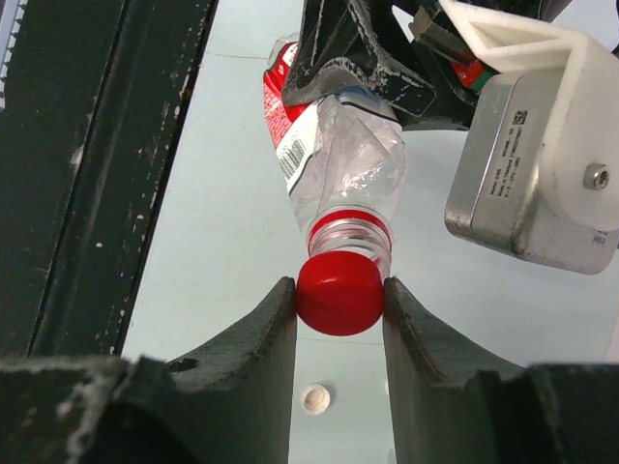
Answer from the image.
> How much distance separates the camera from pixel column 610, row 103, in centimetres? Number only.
7.8
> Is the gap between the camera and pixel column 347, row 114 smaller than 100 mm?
No
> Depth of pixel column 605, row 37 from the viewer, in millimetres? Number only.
545
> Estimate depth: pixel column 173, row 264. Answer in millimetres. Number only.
379
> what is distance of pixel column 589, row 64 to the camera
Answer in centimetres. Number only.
7.3
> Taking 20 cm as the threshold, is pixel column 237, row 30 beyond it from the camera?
Yes
